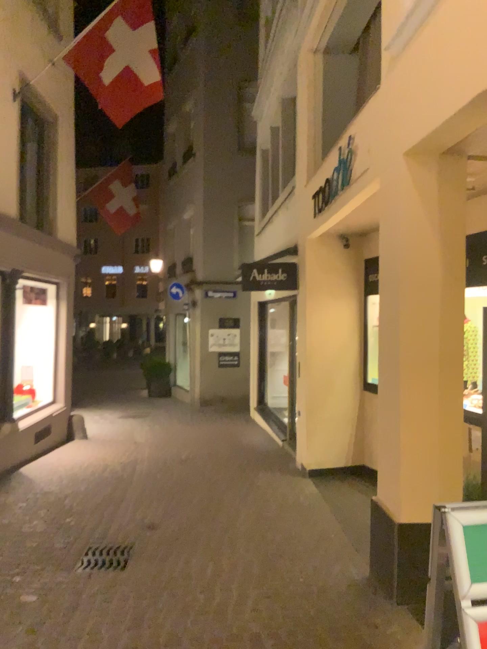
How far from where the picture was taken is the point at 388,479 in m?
3.44

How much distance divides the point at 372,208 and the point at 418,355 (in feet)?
4.24

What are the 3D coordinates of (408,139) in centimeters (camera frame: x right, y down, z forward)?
(92, -99, 303)

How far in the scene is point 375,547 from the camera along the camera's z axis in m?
3.60

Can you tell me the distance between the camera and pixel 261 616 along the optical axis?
3.09 meters

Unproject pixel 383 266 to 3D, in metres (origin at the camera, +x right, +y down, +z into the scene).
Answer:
(0.86, -0.31, 3.33)

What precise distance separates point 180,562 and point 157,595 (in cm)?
52

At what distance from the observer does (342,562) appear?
3.87 meters

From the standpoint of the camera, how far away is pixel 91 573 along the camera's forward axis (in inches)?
150

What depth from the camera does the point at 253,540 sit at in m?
4.36

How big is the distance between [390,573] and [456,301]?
1.74 m

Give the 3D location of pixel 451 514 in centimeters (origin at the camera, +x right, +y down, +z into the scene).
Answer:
(46, 44, 121)

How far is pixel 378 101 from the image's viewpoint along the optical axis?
3.73 metres

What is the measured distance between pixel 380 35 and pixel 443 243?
61.3 inches

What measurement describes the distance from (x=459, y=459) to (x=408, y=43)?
248cm

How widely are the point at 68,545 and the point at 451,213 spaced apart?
12.4ft

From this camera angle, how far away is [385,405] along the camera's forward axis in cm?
341

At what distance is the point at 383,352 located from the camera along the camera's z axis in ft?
11.0
